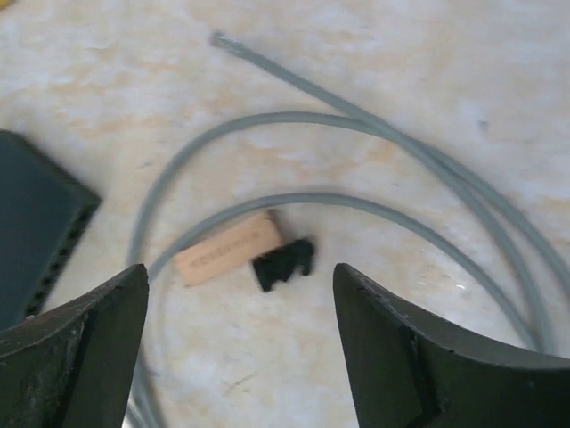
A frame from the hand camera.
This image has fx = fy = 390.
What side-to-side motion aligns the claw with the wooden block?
0.005 metres to the right
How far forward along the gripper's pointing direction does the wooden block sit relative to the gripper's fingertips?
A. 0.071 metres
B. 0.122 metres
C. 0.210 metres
A
